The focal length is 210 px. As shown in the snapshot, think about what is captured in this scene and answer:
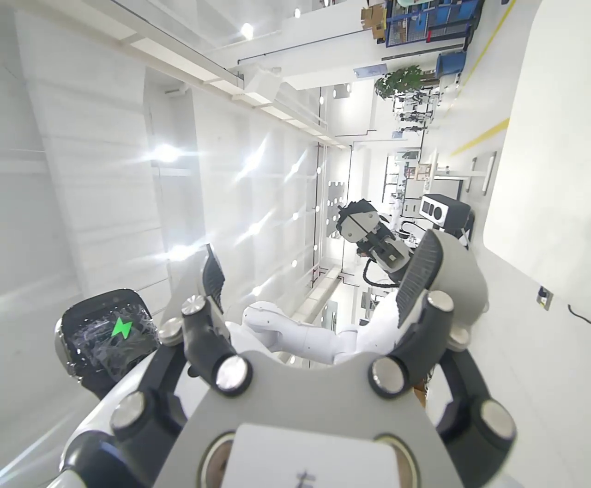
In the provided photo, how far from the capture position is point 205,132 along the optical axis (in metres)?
4.059

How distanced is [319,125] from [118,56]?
5153 mm

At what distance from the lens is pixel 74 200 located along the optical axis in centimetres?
252.8

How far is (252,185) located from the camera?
5.299 meters

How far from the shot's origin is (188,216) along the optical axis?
13.355 ft

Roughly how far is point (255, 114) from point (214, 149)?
1.461 m

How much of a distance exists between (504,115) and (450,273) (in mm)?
3101

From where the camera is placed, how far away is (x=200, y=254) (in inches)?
4.71

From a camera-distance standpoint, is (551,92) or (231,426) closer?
(231,426)

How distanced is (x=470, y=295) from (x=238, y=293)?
5824mm

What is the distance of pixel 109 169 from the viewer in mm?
2833

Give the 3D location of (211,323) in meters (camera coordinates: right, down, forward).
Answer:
(-0.043, 0.040, 0.086)

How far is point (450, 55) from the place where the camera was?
396.1 centimetres

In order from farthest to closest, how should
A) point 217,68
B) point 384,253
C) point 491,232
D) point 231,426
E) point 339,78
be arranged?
point 339,78 > point 217,68 > point 491,232 > point 384,253 > point 231,426

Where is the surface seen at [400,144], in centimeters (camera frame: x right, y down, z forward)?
(296.6, -282.9, 696.4)

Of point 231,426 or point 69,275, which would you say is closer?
point 231,426

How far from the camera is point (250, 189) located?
5247mm

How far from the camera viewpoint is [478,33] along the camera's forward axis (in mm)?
3368

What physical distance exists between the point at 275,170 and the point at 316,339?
19.697 ft

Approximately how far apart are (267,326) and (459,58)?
5.640 meters

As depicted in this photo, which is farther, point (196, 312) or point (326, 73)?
point (326, 73)

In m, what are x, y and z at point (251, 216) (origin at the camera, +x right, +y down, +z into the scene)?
(-1.610, -0.293, 5.399)

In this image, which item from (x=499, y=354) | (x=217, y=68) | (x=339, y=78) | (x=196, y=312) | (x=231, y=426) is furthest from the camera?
(x=339, y=78)
